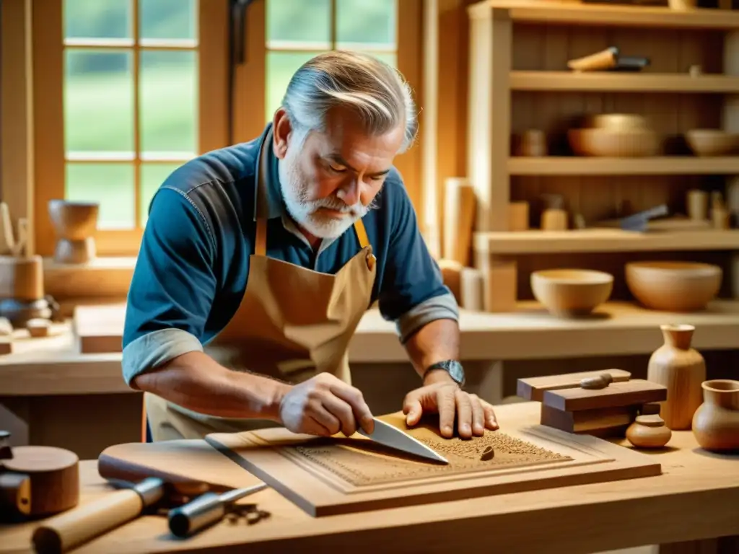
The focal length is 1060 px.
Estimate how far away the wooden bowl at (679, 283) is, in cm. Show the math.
Edges: (625, 280), (721, 280)
True span parallel to the image plane ≈ 37.2 cm
Apparent span = 721 - 625 = 96 px
Depth = focal length * true span / apparent span = 1060 * 37.2 / 96 = 410.8 cm
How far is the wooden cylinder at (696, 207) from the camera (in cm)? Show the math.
Edges: (697, 189), (697, 220)
True span parallel to the image plane ≈ 13.2 cm
Apparent span = 220 - 189 = 31 px
Depth = focal length * true span / apparent span = 1060 * 13.2 / 31 = 451.4 cm
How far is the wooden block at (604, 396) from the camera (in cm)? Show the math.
Edges: (542, 403), (665, 388)
True span parallel to the image plane ≈ 28.3 cm
Apparent span = sqrt((665 - 542)^2 + (403 - 388)^2) = 124 px
Depth = focal length * true span / apparent span = 1060 * 28.3 / 124 = 241.9 cm
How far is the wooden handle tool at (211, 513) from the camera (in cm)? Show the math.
Edges: (169, 529), (264, 482)
True span parallel to the image plane ≈ 18.0 cm
Apparent span = sqrt((264 - 169)^2 + (529 - 482)^2) = 106 px
Depth = focal length * true span / apparent span = 1060 * 18.0 / 106 = 180.0 cm
